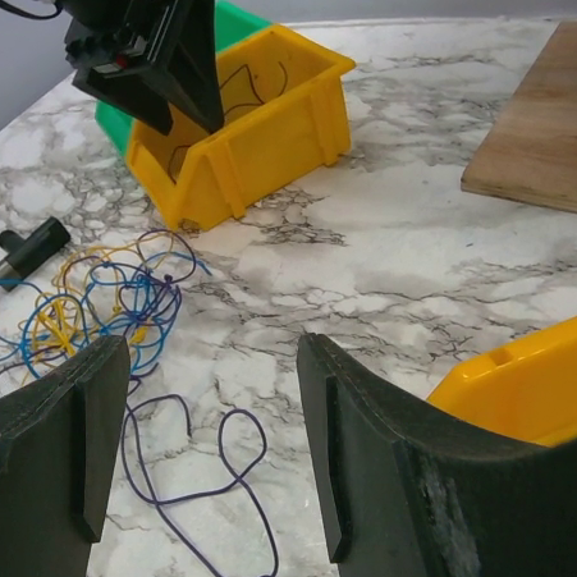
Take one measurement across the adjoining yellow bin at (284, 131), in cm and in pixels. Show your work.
Actual size ≈ 18.6 cm
Edges: (144, 184), (353, 64)
Size in pixels = sqrt((353 - 144)^2 + (184 - 64)^2) = 241 px
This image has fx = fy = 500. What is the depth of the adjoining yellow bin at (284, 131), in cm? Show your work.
Distance from the camera = focal length * actual size / size in pixels = 500 * 18.6 / 241 = 38.6 cm
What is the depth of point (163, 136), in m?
0.438
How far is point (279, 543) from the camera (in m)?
0.242
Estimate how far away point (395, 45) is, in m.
0.522
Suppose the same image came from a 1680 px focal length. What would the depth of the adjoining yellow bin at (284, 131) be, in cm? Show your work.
Distance from the camera = focal length * actual size / size in pixels = 1680 * 18.6 / 241 = 129.7 cm
